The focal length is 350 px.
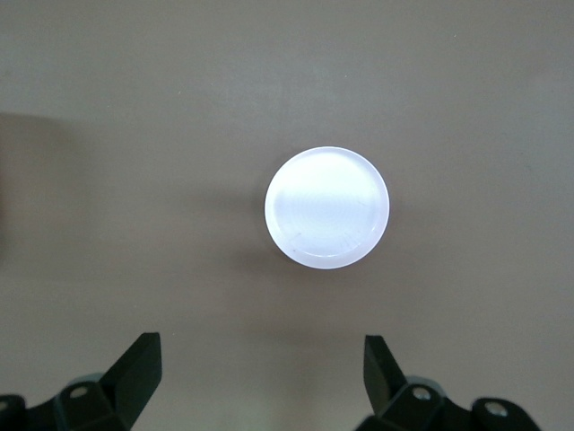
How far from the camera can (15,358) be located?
59.4 cm

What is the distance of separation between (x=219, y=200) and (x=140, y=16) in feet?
0.917

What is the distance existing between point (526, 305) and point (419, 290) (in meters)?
0.178

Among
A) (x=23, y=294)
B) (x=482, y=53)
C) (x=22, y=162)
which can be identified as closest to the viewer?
(x=482, y=53)

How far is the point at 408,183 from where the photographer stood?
522 mm

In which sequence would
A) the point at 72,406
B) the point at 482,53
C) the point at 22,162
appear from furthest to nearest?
the point at 22,162
the point at 482,53
the point at 72,406

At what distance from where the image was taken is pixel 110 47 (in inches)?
19.29

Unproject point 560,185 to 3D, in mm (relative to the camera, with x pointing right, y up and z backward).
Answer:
(409, 48, -519)

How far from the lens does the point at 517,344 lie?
57.3 cm

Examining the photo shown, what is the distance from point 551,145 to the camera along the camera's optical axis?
50.7cm

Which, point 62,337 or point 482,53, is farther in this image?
point 62,337

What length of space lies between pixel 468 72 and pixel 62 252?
677mm

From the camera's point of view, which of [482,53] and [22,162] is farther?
[22,162]

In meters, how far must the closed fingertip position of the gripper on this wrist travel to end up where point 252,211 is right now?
0.380

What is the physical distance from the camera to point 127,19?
1.582ft

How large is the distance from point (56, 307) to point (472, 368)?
0.706 meters

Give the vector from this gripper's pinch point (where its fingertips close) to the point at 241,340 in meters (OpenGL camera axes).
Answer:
(-0.069, -0.147, -0.416)

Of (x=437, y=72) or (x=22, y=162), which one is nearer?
(x=437, y=72)

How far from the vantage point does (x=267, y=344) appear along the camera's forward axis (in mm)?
580

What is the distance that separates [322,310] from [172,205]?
0.291 metres

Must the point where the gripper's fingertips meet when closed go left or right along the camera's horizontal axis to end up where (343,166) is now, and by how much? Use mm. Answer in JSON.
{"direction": "right", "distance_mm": 91}

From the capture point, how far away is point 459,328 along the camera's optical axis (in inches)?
22.39

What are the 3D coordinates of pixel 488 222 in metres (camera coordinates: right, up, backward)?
(0.307, -0.008, -0.532)

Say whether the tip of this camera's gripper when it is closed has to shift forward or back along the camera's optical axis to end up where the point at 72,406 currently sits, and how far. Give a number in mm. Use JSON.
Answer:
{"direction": "back", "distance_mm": 65}

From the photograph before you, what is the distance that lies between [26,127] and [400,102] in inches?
21.87

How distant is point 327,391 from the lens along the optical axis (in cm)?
59.6

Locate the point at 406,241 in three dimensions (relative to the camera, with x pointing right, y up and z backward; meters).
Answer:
(0.183, -0.039, -0.541)
